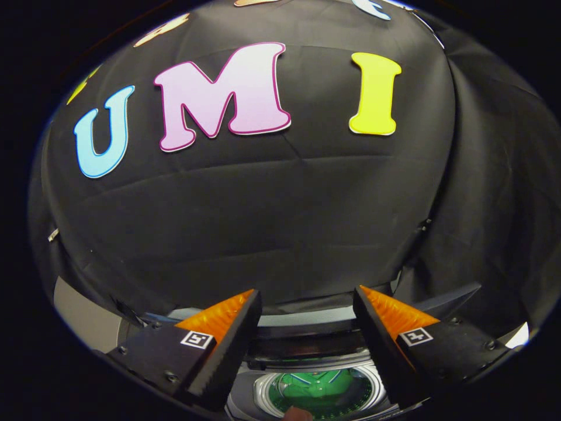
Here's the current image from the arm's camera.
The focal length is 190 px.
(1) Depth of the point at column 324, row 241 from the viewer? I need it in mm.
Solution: 627 millimeters.
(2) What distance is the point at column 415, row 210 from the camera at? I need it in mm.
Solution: 587 millimeters.
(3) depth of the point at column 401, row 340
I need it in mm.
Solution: 55 millimeters.
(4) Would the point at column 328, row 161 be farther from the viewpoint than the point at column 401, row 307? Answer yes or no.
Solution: Yes.
